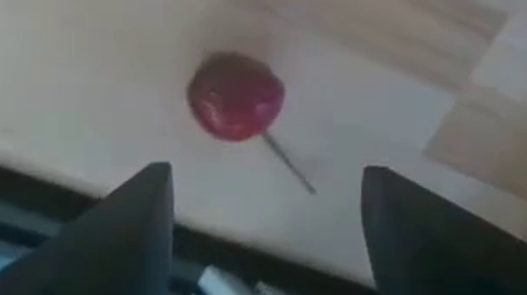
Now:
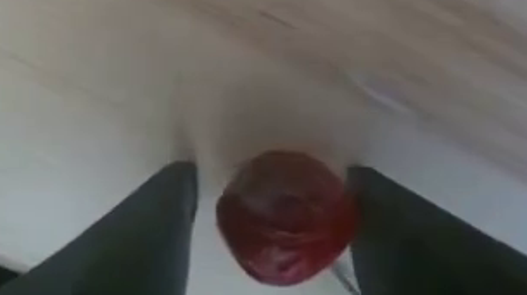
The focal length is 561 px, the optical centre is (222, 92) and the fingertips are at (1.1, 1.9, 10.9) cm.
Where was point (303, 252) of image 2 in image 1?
[248, 119]
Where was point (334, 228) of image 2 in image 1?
[269, 104]
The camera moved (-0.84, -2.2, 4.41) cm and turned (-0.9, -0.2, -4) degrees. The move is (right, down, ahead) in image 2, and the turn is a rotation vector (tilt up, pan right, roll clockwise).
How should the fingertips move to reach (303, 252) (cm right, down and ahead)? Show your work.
Match in image 1: (248, 119)
Lens distortion: small
Without the rotation = (248, 119) rotated by (0.9, 0.2, 4) degrees = (248, 112)
Parallax in y = 112 - 252 = -140 px
Pixels from centre = 112 - 92 = 20 px
Depth = (focal length * move down - pixels from centre * move ahead) / parallax = (561 * (-2.2) - 20 * 4.41) / (-140) = (-1234.2 - 88.2) / (-140) = -1322.4 / (-140) = 9.4 cm
Right of the camera = (x - centre x) * depth / focal length = (303 - 222) * 9.4 / 561 = 1.4 cm
Down from the camera = (y - centre y) * depth / focal length = (252 - 92) * 9.4 / 561 = 2.7 cm
From the fingertips = (right, down, depth) - fingertips = (1.4, 2.7, 9.4) - (1.1, 1.9, 10.9) = (0.3, 0.8, -1.5) cm
Would the fingertips close on that exact spot? yes
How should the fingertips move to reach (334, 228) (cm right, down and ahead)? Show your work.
Match in image 1: (269, 104)
Lens distortion: small
Without the rotation = (269, 104) rotated by (0.9, 0.2, 4) degrees = (270, 99)
Parallax in y = 99 - 228 = -129 px
Pixels from centre = 99 - 92 = 7 px
Depth = (focal length * move down - pixels from centre * move ahead) / parallax = (561 * (-2.2) - 7 * 4.41) / (-129) = (-1234.2 - 30.87) / (-129) = -1265.07 / (-129) = 9.8 cm
Right of the camera = (x - centre x) * depth / focal length = (334 - 222) * 9.8 / 561 = 2.0 cm
Down from the camera = (y - centre y) * depth / focal length = (228 - 92) * 9.8 / 561 = 2.4 cm
From the fingertips = (right, down, depth) - fingertips = (2.0, 2.4, 9.8) - (1.1, 1.9, 10.9) = (0.9, 0.5, -1.1) cm
Would the fingertips close on that exact spot? yes
